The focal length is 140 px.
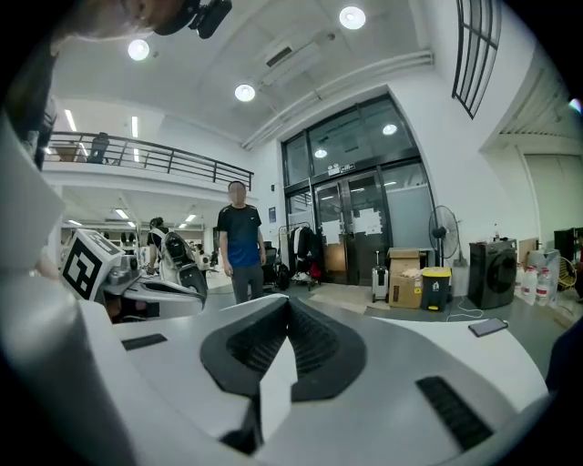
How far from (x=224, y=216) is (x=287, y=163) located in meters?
3.486

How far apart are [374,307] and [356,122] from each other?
410.6 cm

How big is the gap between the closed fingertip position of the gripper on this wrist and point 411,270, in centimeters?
235.6

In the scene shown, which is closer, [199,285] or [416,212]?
[199,285]

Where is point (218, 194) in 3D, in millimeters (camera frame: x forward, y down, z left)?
(3512, -1000, 2025)

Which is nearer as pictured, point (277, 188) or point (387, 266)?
point (387, 266)

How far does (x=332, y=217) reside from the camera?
3.187m

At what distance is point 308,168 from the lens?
365.4 centimetres

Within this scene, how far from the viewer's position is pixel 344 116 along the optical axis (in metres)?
3.003

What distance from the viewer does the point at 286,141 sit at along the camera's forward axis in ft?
13.925

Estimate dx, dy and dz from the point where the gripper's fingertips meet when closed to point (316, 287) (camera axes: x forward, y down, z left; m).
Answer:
(2.900, 1.257, -0.591)

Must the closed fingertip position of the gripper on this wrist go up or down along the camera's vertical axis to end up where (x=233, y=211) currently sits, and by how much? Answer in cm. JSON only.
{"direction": "up", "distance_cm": 26.8}

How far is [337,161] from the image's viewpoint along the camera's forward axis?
3183mm

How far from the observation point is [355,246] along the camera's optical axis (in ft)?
9.228

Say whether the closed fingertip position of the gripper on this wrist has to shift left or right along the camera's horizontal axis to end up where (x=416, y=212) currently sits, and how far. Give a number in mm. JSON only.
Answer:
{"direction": "right", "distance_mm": 2375}

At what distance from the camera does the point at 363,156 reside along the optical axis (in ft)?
9.057

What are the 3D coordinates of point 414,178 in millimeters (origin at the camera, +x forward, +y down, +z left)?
(2068, -1005, -2398)

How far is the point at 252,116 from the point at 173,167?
295.3cm

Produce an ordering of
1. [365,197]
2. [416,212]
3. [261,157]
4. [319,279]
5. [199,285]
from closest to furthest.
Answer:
[199,285]
[416,212]
[365,197]
[319,279]
[261,157]

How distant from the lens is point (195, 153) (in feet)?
10.318

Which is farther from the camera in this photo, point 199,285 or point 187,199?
point 187,199

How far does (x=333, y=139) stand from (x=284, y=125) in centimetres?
169.8

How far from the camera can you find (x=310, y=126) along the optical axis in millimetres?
3612

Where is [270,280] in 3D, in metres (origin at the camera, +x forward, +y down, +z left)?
(2.679, 1.024, 0.424)

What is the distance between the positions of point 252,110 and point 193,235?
18.900 feet

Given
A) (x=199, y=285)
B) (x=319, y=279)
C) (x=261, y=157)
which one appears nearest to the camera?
(x=199, y=285)

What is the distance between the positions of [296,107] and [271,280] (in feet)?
14.822
